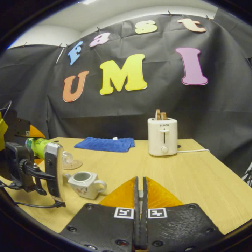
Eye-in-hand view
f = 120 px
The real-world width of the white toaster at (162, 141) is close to 0.12 meters.
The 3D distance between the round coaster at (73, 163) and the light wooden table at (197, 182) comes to 0.44 meters.
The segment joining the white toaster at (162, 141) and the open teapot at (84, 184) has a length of 0.34 meters.
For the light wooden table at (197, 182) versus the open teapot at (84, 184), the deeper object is the light wooden table.
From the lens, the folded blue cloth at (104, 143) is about 0.64 meters away.
